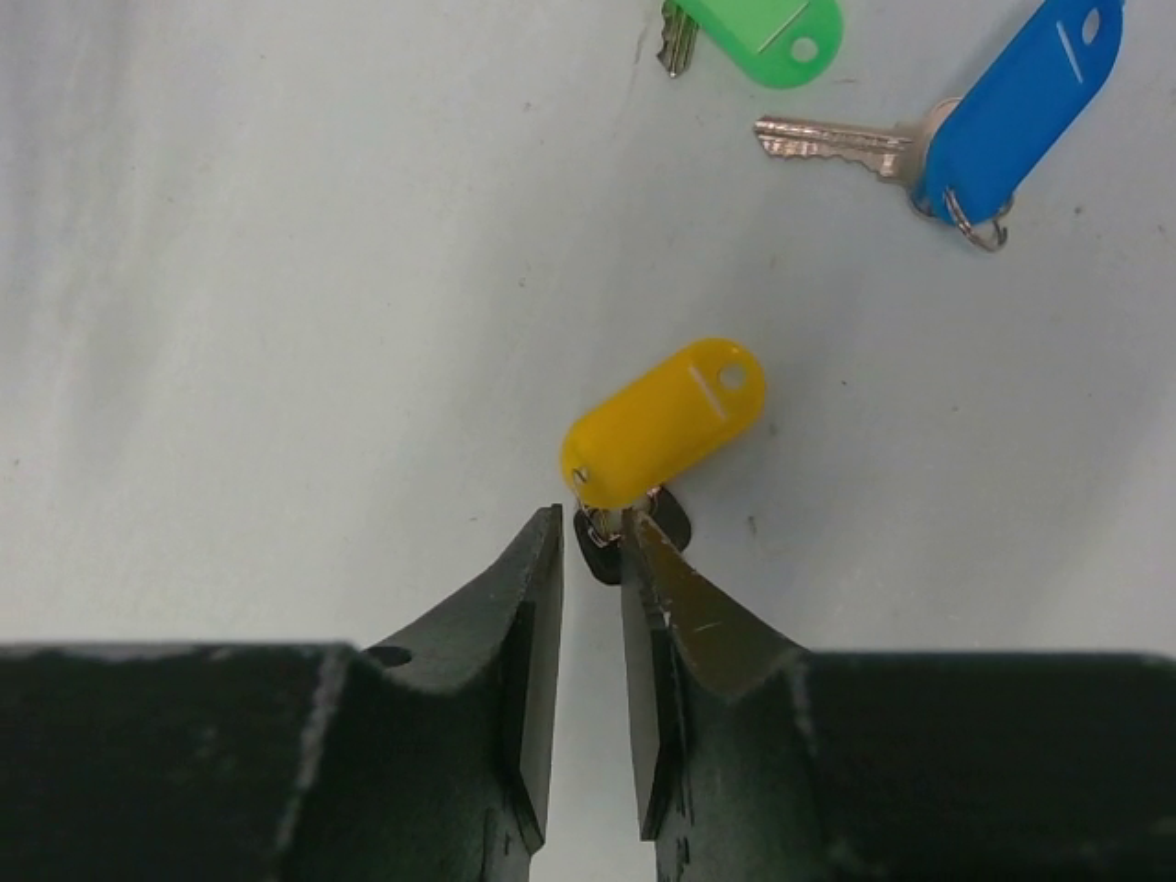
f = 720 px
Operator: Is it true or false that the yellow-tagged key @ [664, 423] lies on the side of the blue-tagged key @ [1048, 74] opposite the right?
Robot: True.
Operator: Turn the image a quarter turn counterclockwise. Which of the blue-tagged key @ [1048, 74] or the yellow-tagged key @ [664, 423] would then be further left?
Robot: The blue-tagged key.
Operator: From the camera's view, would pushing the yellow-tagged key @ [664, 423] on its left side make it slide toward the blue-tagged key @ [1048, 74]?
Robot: Yes.
